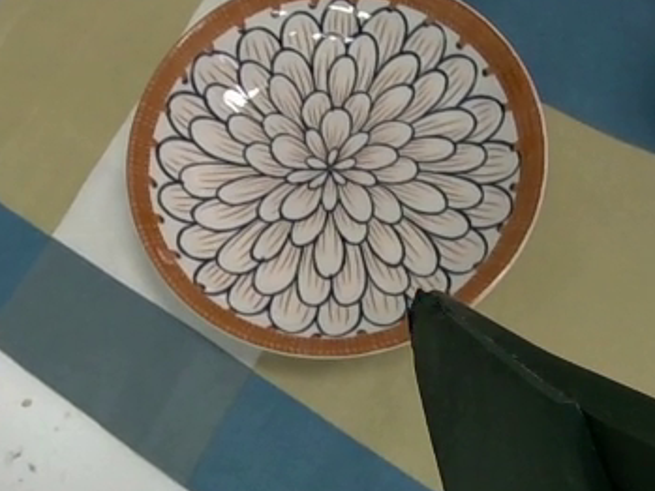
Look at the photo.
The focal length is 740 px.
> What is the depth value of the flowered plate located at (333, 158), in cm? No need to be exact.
39
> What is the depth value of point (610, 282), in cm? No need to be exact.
37
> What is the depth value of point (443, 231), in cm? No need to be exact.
37
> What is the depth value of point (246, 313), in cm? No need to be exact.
36
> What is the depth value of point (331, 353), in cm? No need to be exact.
34
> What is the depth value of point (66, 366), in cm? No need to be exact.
38
